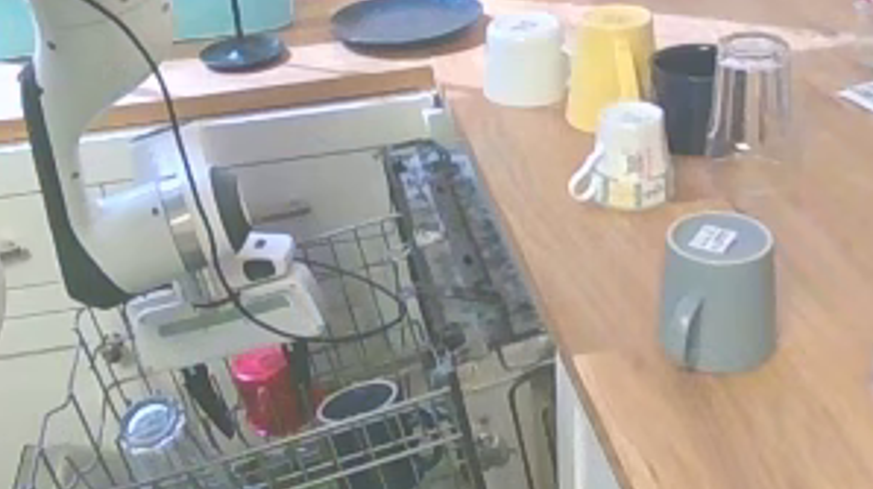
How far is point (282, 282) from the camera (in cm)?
117.2
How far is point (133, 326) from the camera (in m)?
1.199
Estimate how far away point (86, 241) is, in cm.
102.1
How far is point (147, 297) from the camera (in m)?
1.200
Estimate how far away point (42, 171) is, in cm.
97.4
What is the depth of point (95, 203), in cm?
104.6
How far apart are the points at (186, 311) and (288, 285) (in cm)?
11.7
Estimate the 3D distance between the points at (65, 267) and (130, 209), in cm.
7.5
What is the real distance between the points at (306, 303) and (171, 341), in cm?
15.2
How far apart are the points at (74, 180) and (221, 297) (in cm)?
24.2
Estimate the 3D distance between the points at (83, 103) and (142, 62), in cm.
6.1
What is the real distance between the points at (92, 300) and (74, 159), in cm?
14.2
